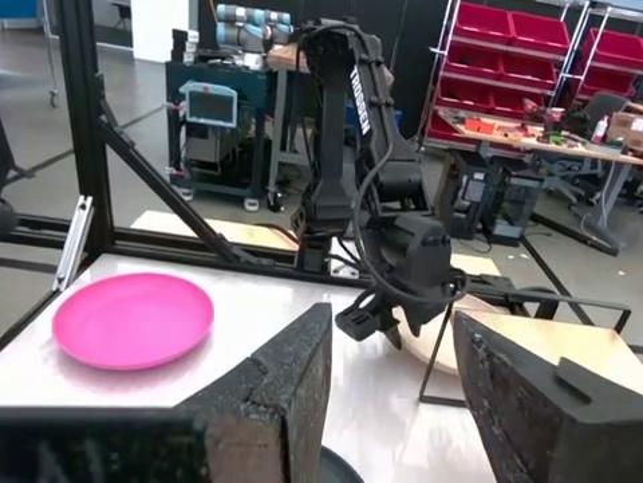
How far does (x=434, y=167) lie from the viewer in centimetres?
375.0

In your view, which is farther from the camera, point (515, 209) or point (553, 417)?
point (515, 209)

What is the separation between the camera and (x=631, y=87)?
137.52 inches

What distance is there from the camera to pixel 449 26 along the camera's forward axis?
3.482 m

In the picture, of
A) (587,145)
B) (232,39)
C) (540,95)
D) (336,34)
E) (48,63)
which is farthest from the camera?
(48,63)

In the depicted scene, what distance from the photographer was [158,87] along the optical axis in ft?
15.456

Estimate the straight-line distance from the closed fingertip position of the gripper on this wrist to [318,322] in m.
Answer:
0.024

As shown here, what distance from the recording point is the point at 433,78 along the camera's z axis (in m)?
3.657

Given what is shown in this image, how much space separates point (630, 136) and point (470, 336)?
3.677 metres

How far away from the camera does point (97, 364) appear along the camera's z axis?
19.70 inches

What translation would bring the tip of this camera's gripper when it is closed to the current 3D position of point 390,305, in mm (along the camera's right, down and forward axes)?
(73, 63, 444)

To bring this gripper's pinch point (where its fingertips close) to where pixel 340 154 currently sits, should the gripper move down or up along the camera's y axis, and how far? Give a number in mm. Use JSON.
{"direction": "up", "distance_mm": 155}

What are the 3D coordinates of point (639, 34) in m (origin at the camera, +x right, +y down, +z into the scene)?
(2.950, -1.920, 3.819)

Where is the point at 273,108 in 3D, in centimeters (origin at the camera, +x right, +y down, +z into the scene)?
(-29.8, -84.9, 277.7)

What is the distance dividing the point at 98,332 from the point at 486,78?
376.0 centimetres

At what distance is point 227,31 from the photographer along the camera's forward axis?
241.7 centimetres

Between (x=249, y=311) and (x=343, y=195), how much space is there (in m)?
0.235

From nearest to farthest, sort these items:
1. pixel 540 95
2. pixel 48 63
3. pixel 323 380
pixel 323 380 < pixel 540 95 < pixel 48 63

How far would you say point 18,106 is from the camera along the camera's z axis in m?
3.729

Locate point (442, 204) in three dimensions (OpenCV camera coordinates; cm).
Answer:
(86.3, -26.1, 302.5)

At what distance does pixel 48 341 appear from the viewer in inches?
21.61

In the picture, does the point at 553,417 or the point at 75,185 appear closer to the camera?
the point at 553,417

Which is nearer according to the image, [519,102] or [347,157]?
[347,157]

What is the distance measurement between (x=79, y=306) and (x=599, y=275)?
2953 millimetres

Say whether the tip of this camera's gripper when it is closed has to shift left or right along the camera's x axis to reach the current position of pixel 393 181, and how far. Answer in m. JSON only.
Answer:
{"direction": "right", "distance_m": 0.068}

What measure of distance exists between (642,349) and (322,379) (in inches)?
99.99

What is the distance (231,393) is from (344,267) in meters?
0.702
